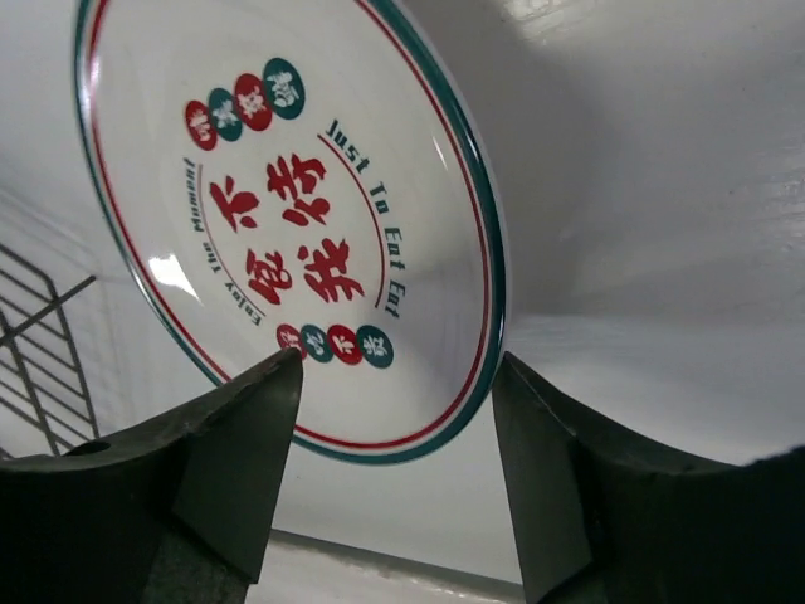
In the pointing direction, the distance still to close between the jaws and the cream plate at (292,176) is 5 cm.
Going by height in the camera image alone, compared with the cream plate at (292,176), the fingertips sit lower.
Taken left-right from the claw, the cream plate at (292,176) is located 3 cm left.
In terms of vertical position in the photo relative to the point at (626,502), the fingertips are further up.
